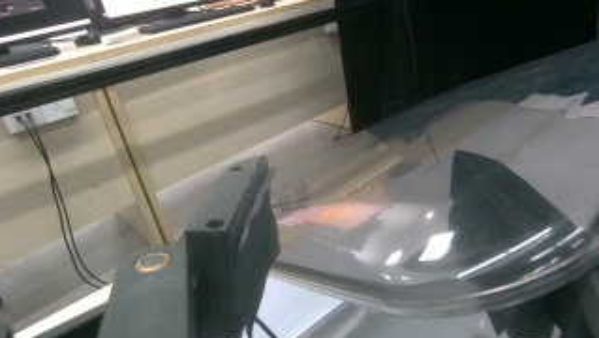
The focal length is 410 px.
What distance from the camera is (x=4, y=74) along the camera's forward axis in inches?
41.32

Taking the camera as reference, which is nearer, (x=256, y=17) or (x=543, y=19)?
(x=543, y=19)

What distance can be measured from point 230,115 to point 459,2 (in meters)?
0.861

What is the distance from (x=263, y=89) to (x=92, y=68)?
737 mm

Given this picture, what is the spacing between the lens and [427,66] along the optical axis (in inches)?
53.44

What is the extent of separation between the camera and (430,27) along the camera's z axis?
1291 millimetres

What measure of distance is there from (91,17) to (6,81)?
54.0cm

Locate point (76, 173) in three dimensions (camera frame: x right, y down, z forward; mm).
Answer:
(-663, 14, 1239)

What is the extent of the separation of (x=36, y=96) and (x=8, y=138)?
37.9 cm

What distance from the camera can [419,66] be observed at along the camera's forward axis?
53.30 inches

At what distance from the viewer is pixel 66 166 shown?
47.83 inches

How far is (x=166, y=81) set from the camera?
134.2 cm

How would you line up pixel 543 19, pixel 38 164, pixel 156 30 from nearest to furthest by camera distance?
pixel 543 19 < pixel 38 164 < pixel 156 30

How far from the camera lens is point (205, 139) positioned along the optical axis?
1.491 metres

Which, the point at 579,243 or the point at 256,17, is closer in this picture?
the point at 579,243

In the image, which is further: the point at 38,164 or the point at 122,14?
the point at 122,14

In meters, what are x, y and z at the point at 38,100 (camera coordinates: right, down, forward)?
(-0.519, -0.137, 0.830)

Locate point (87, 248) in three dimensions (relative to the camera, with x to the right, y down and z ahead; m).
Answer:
(-0.814, 0.307, 1.604)

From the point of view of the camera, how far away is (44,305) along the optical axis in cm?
139.5

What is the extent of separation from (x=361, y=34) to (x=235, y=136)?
23.50 inches

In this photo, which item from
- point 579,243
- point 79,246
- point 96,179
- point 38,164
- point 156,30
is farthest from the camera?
point 79,246

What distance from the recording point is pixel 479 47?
1.201 m

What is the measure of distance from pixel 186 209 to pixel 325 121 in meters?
0.817
